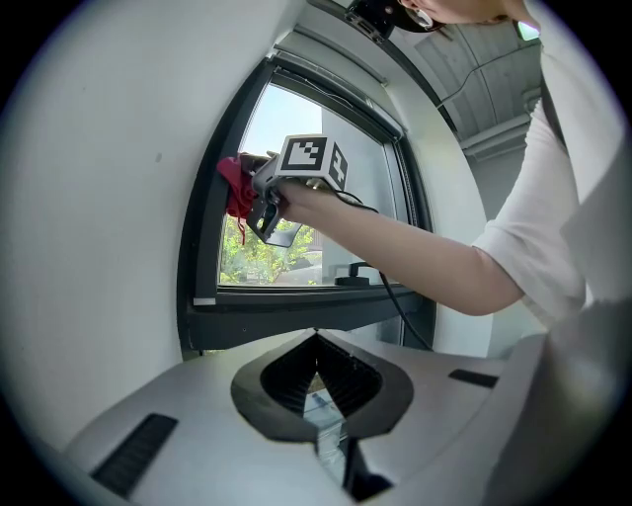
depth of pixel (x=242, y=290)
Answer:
22.8 cm.
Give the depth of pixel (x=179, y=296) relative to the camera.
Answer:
15.8 cm.
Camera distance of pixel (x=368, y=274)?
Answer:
45.6 cm.
